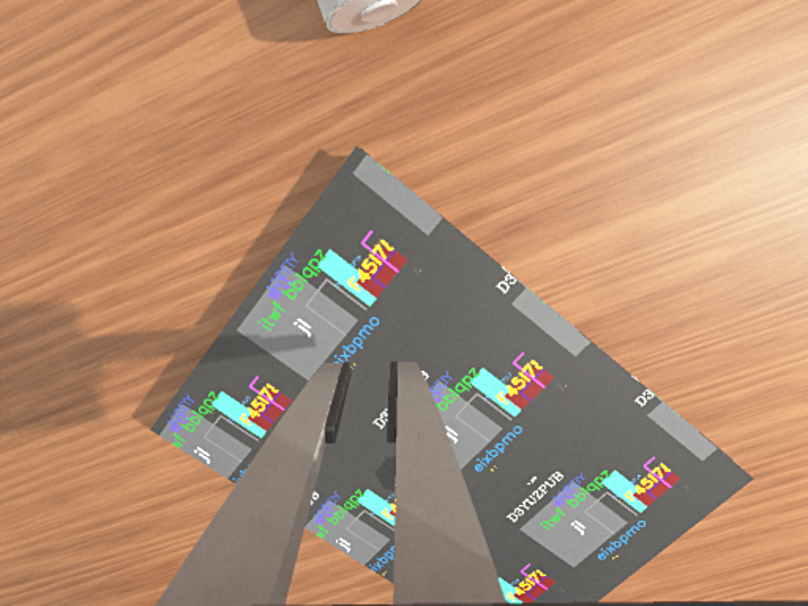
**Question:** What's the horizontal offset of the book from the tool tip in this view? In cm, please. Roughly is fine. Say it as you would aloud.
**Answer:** right: five centimetres

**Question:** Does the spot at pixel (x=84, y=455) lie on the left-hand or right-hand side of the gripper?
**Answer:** left

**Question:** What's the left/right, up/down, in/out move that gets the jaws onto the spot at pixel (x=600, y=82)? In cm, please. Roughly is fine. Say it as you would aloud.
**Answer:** right: eight centimetres, up: nine centimetres, forward: five centimetres

